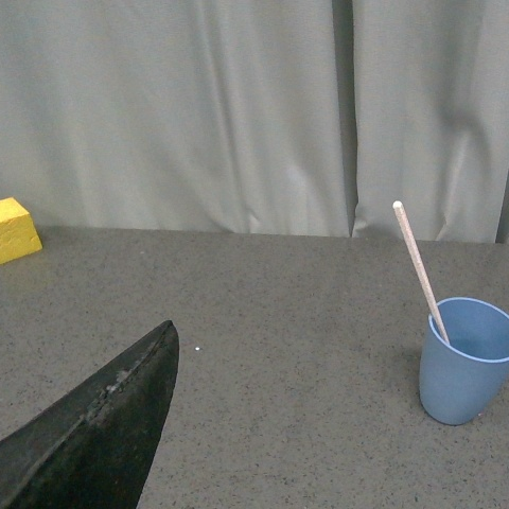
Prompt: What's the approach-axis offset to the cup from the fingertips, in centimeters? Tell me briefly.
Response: It's 16.4 cm.

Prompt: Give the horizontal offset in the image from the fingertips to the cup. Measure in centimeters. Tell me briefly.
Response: 11.0 cm right to line up with the cup.

